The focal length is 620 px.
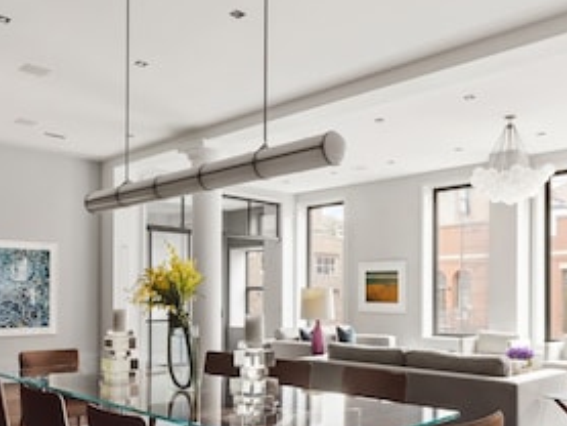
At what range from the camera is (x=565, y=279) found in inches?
343

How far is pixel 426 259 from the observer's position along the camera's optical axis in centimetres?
1006

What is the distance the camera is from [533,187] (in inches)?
254

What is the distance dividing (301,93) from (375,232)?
4952mm

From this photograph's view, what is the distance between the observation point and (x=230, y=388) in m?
3.22

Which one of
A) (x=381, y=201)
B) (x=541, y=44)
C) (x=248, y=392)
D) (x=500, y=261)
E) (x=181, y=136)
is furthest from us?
(x=381, y=201)

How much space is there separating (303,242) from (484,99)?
19.3 ft

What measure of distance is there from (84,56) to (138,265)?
4410 millimetres

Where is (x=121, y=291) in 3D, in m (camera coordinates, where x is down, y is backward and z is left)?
(1.15, -8.81, 2.33)

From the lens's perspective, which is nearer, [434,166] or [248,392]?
[248,392]

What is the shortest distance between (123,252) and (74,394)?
605 centimetres

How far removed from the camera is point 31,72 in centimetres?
567

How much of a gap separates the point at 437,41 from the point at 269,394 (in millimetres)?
3299

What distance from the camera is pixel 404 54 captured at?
523cm

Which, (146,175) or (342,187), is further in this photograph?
(342,187)

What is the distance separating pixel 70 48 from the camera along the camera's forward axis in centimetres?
511

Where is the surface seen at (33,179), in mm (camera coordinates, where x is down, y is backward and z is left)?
(-425, -8551, 3405)

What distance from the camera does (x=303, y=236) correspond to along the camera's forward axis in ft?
38.7

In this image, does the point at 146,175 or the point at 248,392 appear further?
the point at 146,175

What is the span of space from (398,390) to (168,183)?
74.6 inches

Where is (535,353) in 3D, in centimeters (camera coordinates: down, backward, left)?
(163, -700, -289)

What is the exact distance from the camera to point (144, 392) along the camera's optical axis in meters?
3.10

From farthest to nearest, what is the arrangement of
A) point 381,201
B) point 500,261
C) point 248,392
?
point 381,201, point 500,261, point 248,392
